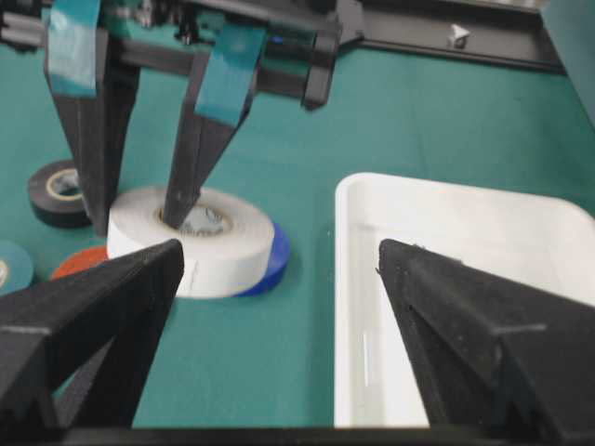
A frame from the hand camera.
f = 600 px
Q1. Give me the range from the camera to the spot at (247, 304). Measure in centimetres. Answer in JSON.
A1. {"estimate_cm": 44}

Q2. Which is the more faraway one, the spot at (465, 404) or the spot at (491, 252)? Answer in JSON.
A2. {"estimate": "spot at (491, 252)"}

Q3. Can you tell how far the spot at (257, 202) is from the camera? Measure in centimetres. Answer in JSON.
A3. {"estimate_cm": 51}

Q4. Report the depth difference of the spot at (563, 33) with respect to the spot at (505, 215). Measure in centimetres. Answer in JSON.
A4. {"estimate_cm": 25}

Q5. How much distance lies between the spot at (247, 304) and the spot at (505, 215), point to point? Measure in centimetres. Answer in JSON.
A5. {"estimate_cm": 23}

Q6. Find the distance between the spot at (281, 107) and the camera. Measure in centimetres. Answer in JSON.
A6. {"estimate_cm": 62}

